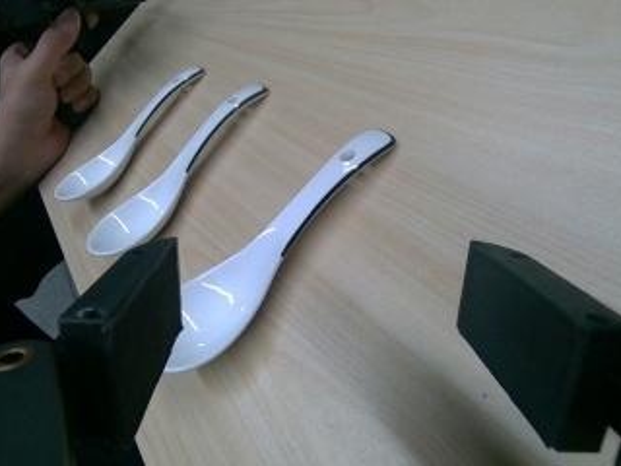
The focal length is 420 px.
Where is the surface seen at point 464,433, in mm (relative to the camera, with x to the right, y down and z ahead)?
(42, 55, 119)

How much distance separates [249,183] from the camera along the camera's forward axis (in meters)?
0.21

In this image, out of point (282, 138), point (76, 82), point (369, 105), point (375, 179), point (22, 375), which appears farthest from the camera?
point (76, 82)

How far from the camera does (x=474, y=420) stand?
0.391 feet

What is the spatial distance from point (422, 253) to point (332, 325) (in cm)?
4.1

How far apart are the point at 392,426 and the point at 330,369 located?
0.089 ft

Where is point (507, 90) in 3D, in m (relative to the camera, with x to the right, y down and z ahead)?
(0.075, -0.054, 0.166)

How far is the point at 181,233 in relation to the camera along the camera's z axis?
0.732 ft

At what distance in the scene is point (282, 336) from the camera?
162mm

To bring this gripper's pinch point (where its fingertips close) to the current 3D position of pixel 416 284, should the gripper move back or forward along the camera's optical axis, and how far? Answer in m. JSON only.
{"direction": "forward", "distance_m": 0.033}

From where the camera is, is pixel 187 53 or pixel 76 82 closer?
pixel 187 53

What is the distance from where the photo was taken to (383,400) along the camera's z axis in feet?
0.44

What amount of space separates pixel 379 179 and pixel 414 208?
22 mm

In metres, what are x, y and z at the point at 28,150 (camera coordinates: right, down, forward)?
(-0.238, -0.070, 0.338)

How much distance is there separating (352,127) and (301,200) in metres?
0.05

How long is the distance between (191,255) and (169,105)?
145 millimetres

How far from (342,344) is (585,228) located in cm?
8.2

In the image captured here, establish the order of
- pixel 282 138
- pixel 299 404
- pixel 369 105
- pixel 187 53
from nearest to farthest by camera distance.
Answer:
pixel 299 404
pixel 369 105
pixel 282 138
pixel 187 53

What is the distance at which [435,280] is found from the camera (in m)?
0.14

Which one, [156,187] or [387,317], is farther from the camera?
[156,187]

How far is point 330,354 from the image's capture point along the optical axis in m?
0.15

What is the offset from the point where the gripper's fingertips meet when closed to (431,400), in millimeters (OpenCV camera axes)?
(35, 43, 14)

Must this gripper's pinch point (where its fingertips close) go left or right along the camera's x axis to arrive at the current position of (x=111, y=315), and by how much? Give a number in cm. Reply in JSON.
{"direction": "left", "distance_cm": 3.1}

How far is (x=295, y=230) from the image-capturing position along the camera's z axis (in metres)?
0.17

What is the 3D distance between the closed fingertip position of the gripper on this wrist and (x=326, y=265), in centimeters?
5.6

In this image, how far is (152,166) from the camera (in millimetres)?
274

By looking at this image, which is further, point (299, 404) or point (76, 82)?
point (76, 82)
